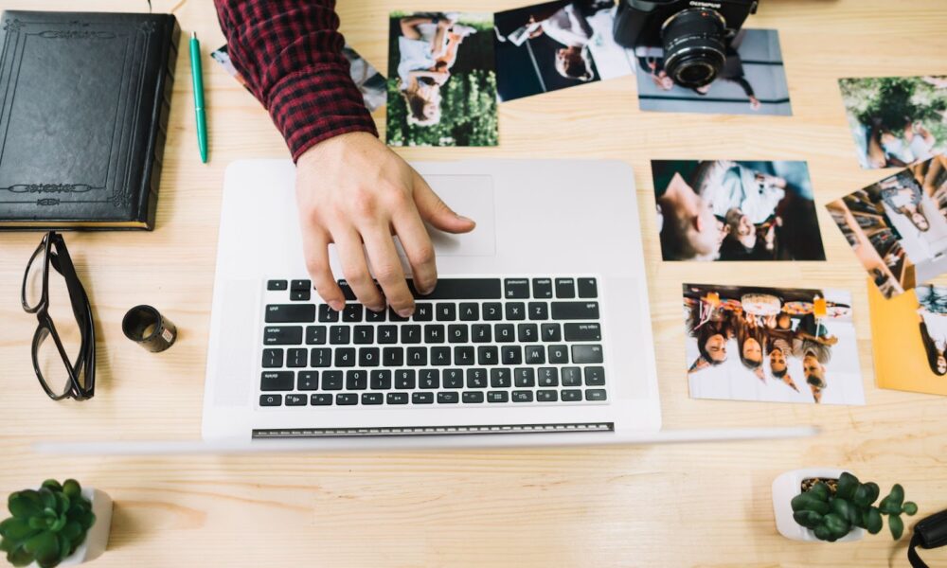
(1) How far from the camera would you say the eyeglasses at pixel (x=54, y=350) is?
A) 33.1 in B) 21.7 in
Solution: B)
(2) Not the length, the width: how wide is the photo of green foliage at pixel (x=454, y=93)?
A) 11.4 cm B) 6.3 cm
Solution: A)
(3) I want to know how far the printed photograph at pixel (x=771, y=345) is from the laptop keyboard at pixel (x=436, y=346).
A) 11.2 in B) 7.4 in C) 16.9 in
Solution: A)
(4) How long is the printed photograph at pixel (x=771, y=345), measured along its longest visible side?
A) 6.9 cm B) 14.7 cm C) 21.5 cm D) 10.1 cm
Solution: B)
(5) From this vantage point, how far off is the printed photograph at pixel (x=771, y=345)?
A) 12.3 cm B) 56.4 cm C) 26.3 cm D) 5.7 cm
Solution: B)
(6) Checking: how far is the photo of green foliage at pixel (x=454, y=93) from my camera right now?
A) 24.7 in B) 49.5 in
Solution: A)
